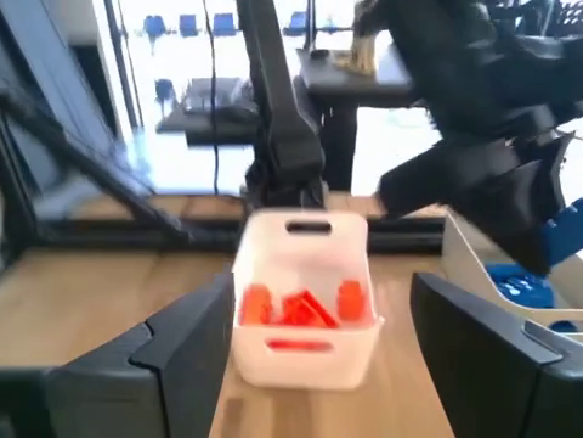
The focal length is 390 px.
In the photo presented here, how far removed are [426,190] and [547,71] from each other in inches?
3.83

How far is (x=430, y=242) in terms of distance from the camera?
0.54 m

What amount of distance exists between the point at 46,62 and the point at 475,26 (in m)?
2.83

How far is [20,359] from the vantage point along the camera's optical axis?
15.13 inches

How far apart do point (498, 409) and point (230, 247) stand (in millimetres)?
486

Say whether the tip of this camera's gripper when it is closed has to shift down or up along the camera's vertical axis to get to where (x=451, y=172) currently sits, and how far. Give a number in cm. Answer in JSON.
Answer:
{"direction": "up", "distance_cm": 4.6}

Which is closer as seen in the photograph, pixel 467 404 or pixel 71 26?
pixel 467 404

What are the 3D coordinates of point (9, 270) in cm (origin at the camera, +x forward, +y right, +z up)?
(50.7, -36.9, -6.7)

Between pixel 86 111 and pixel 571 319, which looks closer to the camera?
pixel 571 319

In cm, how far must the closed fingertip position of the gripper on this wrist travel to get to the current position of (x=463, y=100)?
19.8

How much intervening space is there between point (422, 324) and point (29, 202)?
0.57 metres

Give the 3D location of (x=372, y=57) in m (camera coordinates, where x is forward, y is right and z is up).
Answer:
(0.879, 0.180, 0.360)

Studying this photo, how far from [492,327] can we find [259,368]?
0.30 metres

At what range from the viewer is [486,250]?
515 mm

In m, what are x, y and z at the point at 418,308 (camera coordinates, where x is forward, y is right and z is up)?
(0.098, 0.032, -0.022)

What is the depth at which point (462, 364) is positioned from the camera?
7.9cm

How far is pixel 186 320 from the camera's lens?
74 millimetres

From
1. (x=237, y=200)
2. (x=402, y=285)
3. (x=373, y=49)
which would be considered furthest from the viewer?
(x=373, y=49)

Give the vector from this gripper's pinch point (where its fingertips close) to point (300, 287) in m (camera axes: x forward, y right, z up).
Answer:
(0.367, 0.001, -0.064)

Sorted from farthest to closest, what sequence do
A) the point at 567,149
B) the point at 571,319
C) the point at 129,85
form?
the point at 129,85 → the point at 571,319 → the point at 567,149

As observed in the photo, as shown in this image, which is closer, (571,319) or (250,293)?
(571,319)

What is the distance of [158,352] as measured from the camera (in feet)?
0.20

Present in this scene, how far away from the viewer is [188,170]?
75.9 centimetres

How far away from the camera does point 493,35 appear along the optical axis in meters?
0.24

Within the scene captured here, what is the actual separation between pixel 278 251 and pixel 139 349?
0.44m

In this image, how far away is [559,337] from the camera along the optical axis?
0.07 meters

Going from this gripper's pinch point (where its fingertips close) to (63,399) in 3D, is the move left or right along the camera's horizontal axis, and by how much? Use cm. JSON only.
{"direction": "left", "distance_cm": 3.1}
